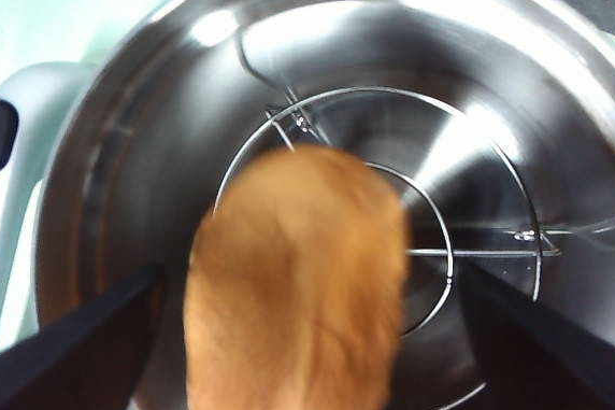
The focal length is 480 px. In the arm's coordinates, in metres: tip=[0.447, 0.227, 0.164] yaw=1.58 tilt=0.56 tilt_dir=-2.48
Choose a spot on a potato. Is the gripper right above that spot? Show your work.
Potato: at (292, 286)
Where the gripper would land: (314, 277)
Gap right in the picture ~ 0.000 m
Gap up in the picture ~ 0.000 m
Picture right, in the arm's axes = (cos(yaw), sin(yaw)) = (cos(1.58), sin(1.58)) = (-0.009, 1.000)
Picture up, in the arm's axes = (-sin(yaw), cos(yaw)) = (-1.000, -0.009)
Move = gap right * picture right + gap up * picture up = 0.000 * (-0.009, 1.000) + 0.000 * (-1.000, -0.009) = (0.000, 0.000) m
Target = tip + move = (0.447, 0.227) + (0.000, 0.000) = (0.447, 0.227) m
Distance to move = sqrt(0.000**2 + 0.000**2) = 0.000 m
Lined up (within 0.02 m)? 0.000 < 0.02, so yes
